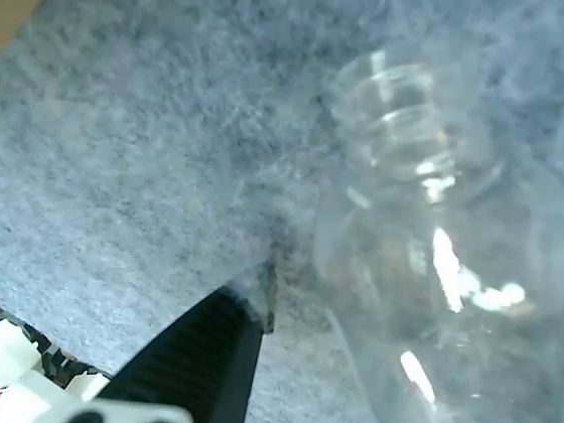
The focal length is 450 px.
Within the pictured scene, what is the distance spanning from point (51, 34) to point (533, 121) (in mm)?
103

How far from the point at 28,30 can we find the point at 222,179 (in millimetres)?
57

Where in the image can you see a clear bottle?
(428, 269)

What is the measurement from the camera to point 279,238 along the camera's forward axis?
0.119 meters

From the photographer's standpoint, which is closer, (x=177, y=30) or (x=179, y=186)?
(x=177, y=30)

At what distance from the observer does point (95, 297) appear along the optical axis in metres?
0.183

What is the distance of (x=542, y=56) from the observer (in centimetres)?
7.2

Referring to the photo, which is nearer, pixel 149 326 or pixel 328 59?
pixel 328 59

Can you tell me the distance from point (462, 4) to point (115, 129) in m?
0.086

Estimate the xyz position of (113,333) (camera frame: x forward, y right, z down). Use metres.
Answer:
(0.199, -0.073, 0.053)

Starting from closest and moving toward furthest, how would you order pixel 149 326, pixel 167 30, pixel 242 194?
pixel 167 30, pixel 242 194, pixel 149 326

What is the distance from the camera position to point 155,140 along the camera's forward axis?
4.56 inches

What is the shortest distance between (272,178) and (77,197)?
0.071m

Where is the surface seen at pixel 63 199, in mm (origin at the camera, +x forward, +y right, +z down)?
(147, -70, -4)

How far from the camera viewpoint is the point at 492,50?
73mm

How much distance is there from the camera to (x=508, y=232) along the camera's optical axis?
9.2 cm

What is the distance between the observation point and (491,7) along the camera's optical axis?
0.232ft

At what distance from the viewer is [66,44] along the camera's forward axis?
106 millimetres
